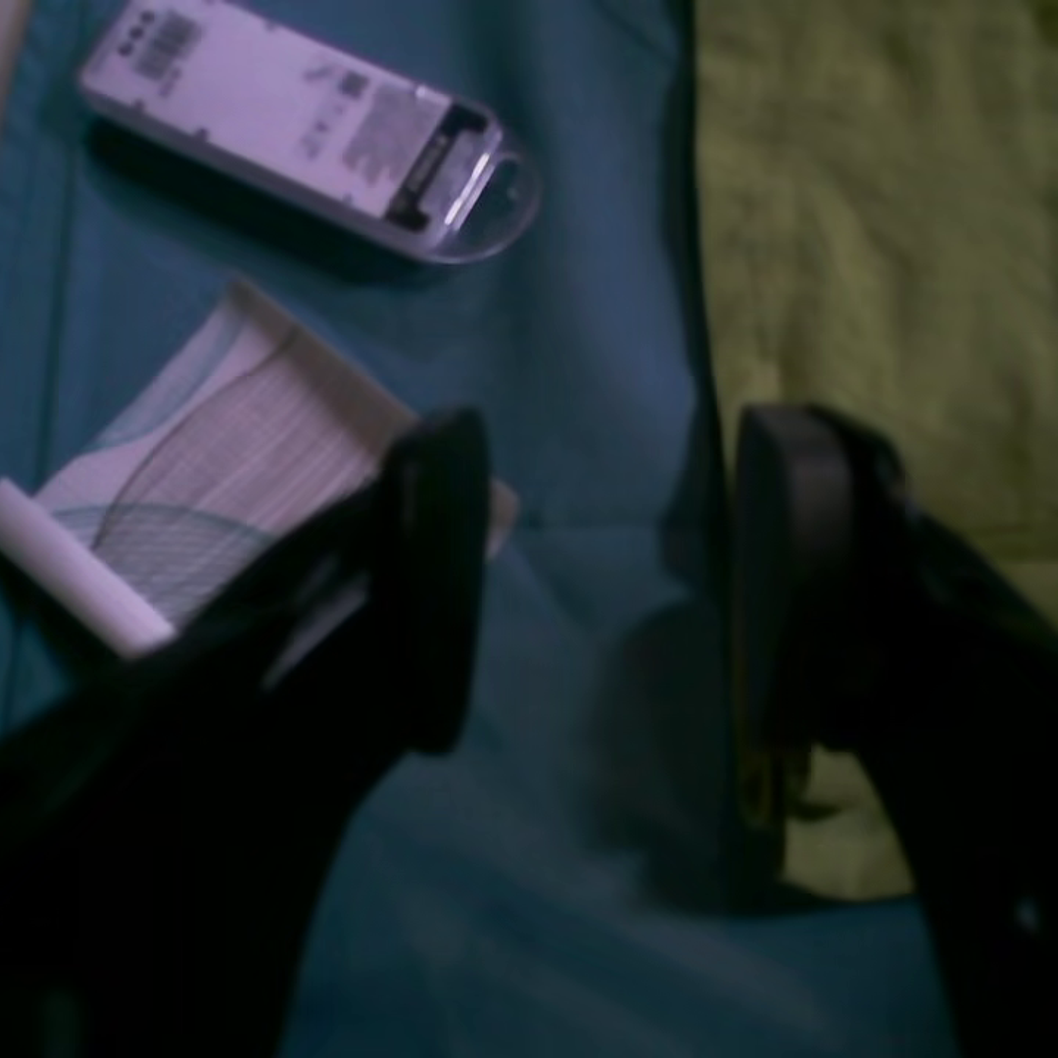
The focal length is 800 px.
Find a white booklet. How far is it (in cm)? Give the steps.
Pixel: (253, 435)
Edges: (50, 594), (336, 353)
Size in pixels = √((336 − 50)² + (594 − 353)²) = 374 px
Real size ≈ 10.0 cm
Distance from the camera = focal length × real size / size in pixels = 800 × 10.0 / 374 = 21.4 cm
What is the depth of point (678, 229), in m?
0.245
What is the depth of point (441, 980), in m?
0.206
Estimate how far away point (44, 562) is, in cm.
21.2
